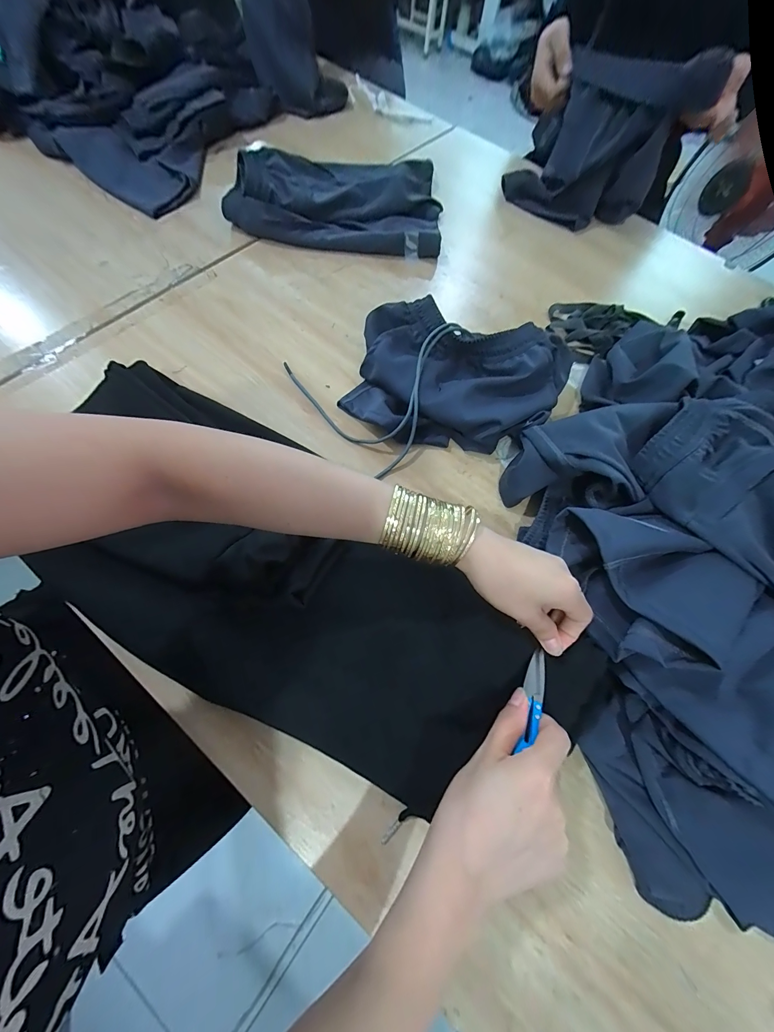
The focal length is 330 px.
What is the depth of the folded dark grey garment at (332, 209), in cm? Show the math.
Opposite edges: (223, 197), (440, 215)
True size ≈ 40.3 cm
Size in pixels = √((440 - 223)² + (215 - 197)²) = 218 px
Depth = focal length · true size / size in pixels = 330 · 40.3 / 218 = 61.0 cm
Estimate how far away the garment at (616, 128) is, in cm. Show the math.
Opposite edges: (506, 199), (732, 54)
True size ≈ 47.7 cm
Size in pixels = √((732 - 506)² + (199 - 54)²) = 269 px
Depth = focal length · true size / size in pixels = 330 · 47.7 / 269 = 58.5 cm
